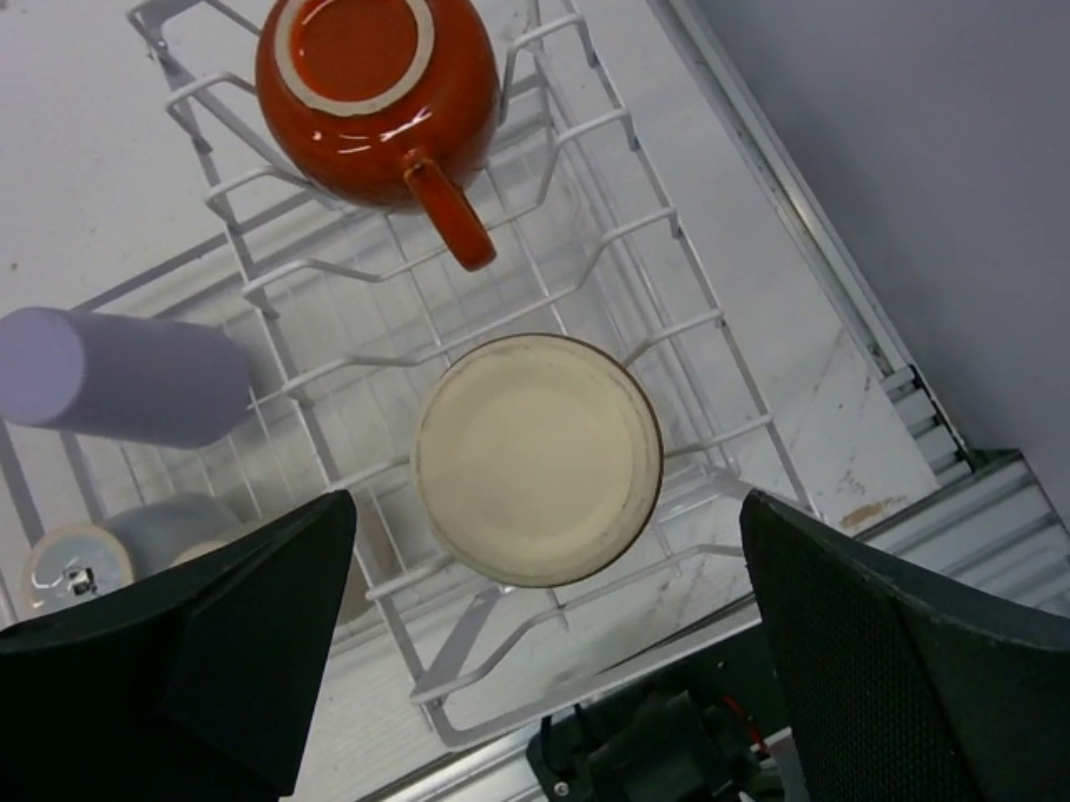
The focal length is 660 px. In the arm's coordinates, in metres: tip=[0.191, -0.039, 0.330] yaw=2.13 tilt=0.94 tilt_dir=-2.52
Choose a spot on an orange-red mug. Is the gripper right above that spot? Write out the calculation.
Orange-red mug: at (377, 91)
Going straight down, the gripper lands at: (548, 487)
Offset right in the image ≈ -0.056 m
Offset up in the image ≈ 0.122 m
Image right, in the arm's axes = (cos(yaw), sin(yaw)) = (cos(2.13), sin(2.13)) = (-0.531, 0.848)
Image up, in the arm's axes = (-sin(yaw), cos(yaw)) = (-0.848, -0.531)
Move = offset right · image right + offset up · image up = -0.056 · (-0.531, 0.848) + 0.122 · (-0.848, -0.531) = (-0.074, -0.112) m
Goal = tip + move = (0.191, -0.039) + (-0.074, -0.112) = (0.117, -0.151) m
Distance to move = √((-0.074)² + (-0.112)²) = 0.134 m
Lined up (within 0.02 m)? 0.134 ≥ 0.02, so no
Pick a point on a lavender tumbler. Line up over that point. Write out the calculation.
Lavender tumbler: at (161, 383)
Going straight down, the gripper lands at: (548, 487)
Offset right in the image ≈ -0.238 m
Offset up in the image ≈ 0.048 m
Image right, in the arm's axes = (cos(yaw), sin(yaw)) = (cos(2.13), sin(2.13)) = (-0.531, 0.848)
Image up, in the arm's axes = (-sin(yaw), cos(yaw)) = (-0.848, -0.531)
Move = offset right · image right + offset up · image up = -0.238 · (-0.531, 0.848) + 0.048 · (-0.848, -0.531) = (0.086, -0.227) m
Goal = tip + move = (0.191, -0.039) + (0.086, -0.227) = (0.277, -0.266) m
Distance to move = √(0.086² + (-0.227)²) = 0.243 m
Lined up before moving (within 0.02 m)? 0.243 ≥ 0.02, so no
